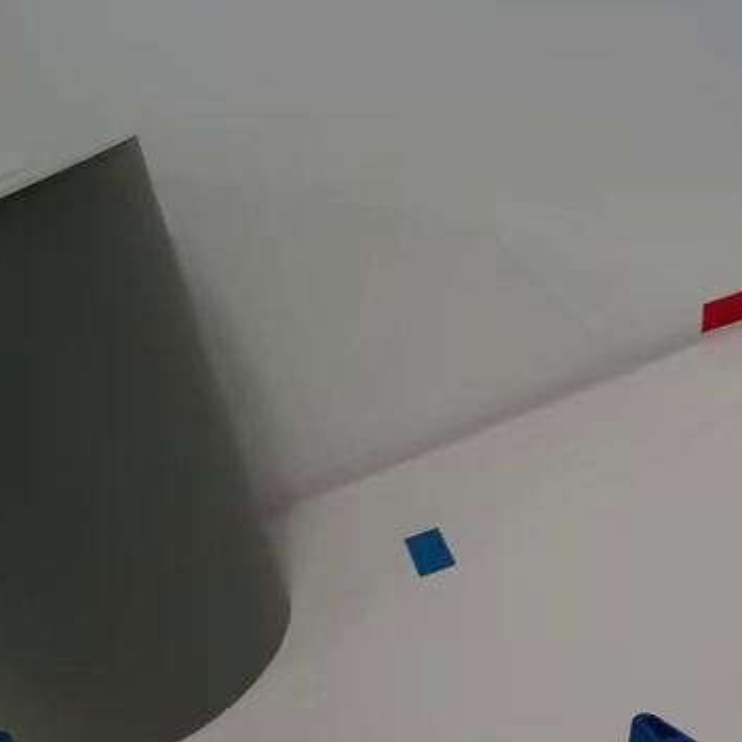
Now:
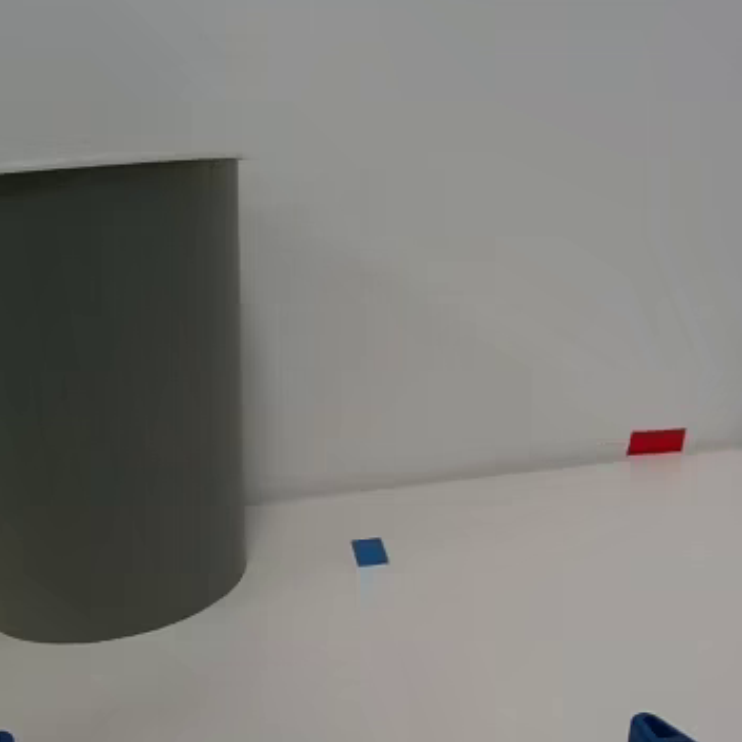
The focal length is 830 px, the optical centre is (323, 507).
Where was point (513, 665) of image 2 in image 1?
[650, 691]
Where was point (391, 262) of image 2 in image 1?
[368, 187]
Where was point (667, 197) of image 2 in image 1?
[695, 1]
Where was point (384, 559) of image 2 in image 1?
[447, 560]
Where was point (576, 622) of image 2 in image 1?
[712, 605]
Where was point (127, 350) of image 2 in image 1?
[67, 433]
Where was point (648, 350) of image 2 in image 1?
[705, 203]
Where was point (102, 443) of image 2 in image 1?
[74, 549]
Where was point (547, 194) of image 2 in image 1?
[541, 45]
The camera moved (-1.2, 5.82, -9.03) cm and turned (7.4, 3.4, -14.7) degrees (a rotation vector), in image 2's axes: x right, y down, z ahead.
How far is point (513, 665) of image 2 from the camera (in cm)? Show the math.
Match in image 1: (650, 691)
Lens distortion: small
With the camera's turn undone = (650, 691) rotated by (-7.4, -3.4, 14.7) degrees = (536, 875)
Shift in y = 875 - 665 = 210 px
Pixels from centre = 875 - 507 = 368 px
Depth = (focal length * move down - pixels from centre * move ahead) / shift = (830 * 5.82 - 368 * (-9.03)) / 210 = (4830.6 - (-3323.04)) / 210 = 8153.64 / 210 = 38.8 cm
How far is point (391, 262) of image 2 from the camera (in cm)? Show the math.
Match in image 1: (368, 187)
Lens distortion: small
With the camera's turn undone = (368, 187) rotated by (-7.4, -3.4, 14.7) degrees = (381, 319)
Shift in y = 319 - 262 = 57 px
Pixels from centre = 319 - 507 = -188 px
Depth = (focal length * move down - pixels from centre * move ahead) / shift = (830 * 5.82 - (-188) * (-9.03)) / 57 = (4830.6 - 1697.64) / 57 = 3132.96 / 57 = 55.0 cm
